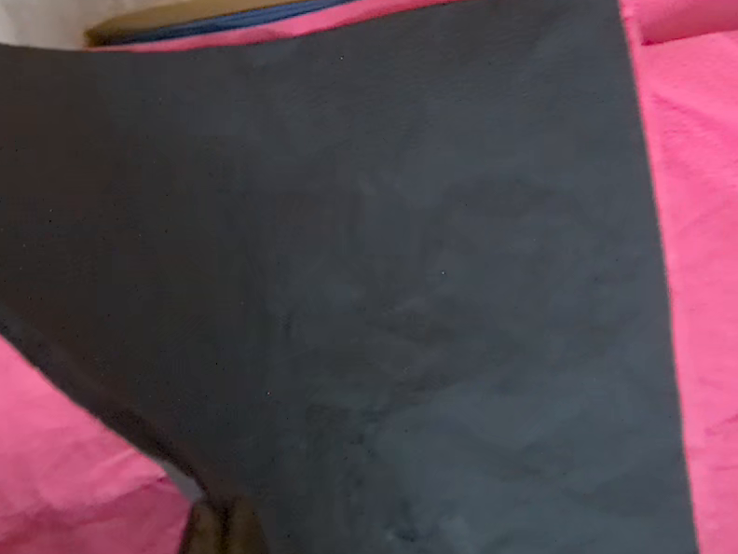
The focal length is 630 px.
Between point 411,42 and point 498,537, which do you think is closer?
point 411,42

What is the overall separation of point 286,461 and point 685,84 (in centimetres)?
13.9

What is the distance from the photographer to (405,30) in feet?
0.540

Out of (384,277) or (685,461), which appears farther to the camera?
(685,461)

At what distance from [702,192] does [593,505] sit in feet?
0.270

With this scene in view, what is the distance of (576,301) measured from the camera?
7.21 inches

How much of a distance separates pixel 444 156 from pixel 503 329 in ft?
0.149

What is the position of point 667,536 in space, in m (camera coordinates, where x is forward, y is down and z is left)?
(0.198, 0.061, -0.074)

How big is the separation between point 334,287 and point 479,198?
44 mm

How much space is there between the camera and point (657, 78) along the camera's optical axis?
178 mm

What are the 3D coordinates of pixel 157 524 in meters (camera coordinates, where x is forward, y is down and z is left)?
(0.154, 0.056, 0.052)

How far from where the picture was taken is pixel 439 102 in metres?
0.169

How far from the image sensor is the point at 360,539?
0.600 ft

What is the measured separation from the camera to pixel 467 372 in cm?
18.2

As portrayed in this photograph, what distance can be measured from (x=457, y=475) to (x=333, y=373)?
0.041 meters

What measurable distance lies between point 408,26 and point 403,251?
56mm

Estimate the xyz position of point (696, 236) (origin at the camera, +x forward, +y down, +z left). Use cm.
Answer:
(18.8, -1.2, -8.3)

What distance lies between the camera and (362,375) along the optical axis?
0.586ft

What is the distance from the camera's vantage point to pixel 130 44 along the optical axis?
15.6cm

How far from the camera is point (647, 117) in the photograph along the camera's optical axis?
0.177m
